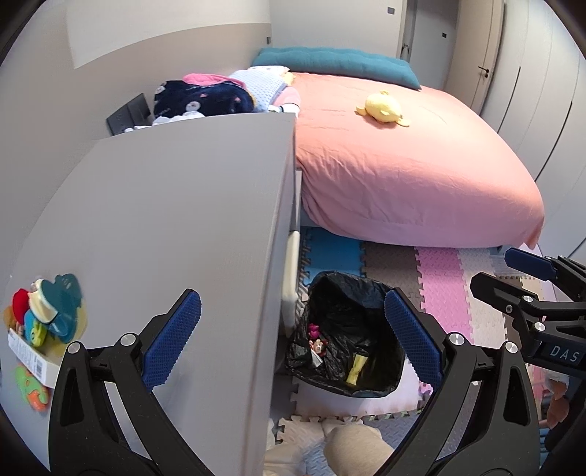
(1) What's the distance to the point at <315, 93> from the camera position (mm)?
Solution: 1122 millimeters
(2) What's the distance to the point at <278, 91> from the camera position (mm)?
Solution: 887 millimeters
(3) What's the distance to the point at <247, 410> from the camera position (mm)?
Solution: 111 millimeters
